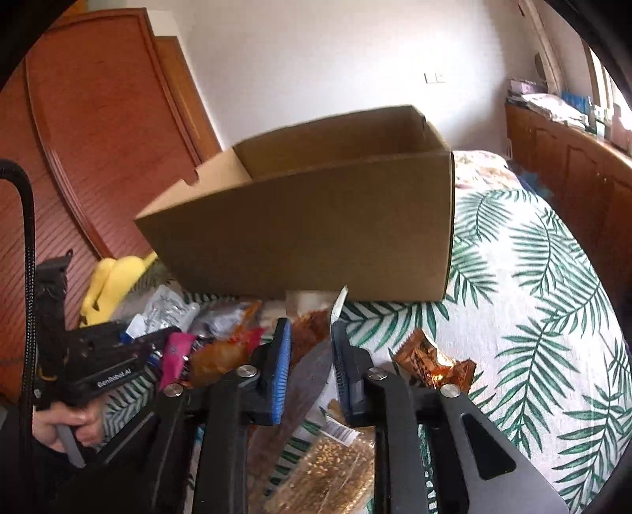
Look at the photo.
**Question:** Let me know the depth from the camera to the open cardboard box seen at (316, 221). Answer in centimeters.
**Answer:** 15.6 cm

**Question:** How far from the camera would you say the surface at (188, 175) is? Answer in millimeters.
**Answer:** 1059 mm

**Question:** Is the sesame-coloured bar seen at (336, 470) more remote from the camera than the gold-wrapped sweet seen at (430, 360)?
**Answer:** No

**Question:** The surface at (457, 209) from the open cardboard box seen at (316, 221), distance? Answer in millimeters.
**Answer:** 211 mm

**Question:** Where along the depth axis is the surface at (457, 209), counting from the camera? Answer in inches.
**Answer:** 10.2 in

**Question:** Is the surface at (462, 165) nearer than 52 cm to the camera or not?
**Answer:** No

